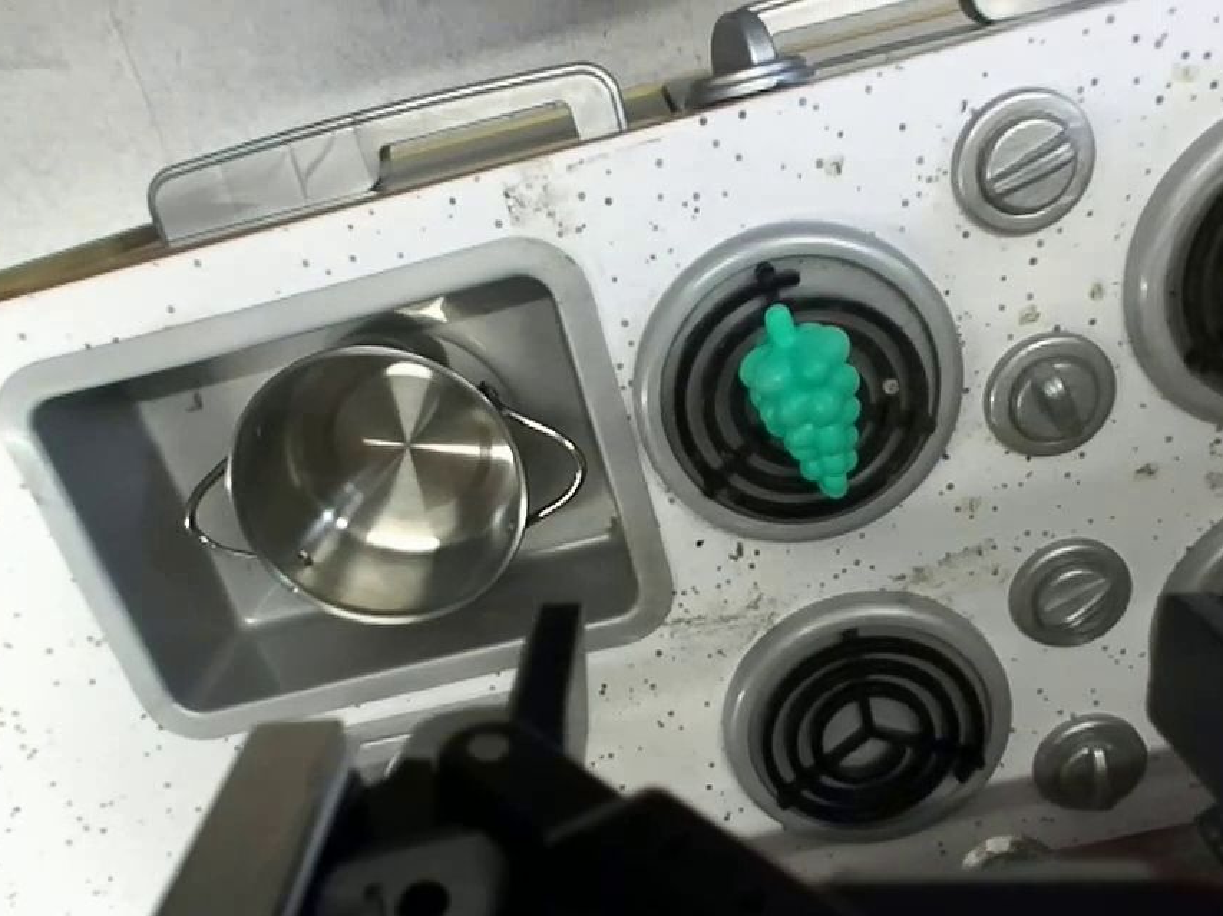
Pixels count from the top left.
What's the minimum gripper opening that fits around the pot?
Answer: 13 cm
